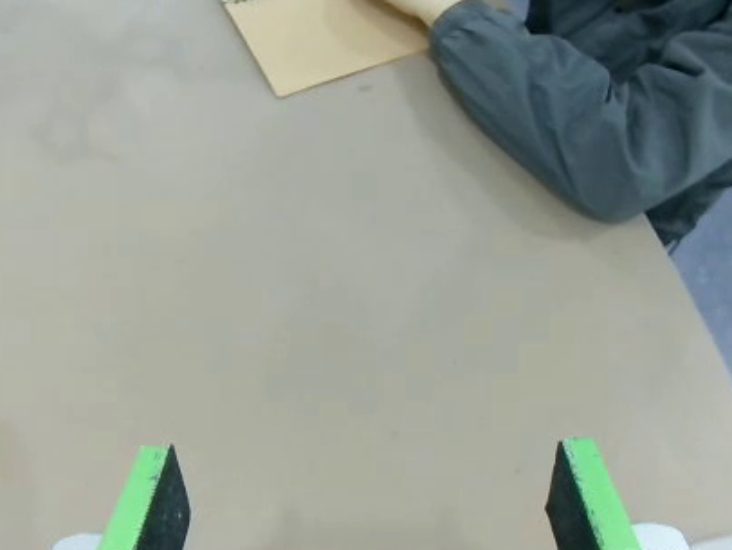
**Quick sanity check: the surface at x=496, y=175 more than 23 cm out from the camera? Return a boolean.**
true

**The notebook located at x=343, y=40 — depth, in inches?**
23.8 in

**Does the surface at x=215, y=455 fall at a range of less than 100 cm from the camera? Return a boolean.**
true

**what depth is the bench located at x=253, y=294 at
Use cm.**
48.9 cm

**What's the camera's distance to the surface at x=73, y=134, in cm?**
54.4 cm

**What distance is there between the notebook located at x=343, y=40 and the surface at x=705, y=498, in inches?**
20.3 in

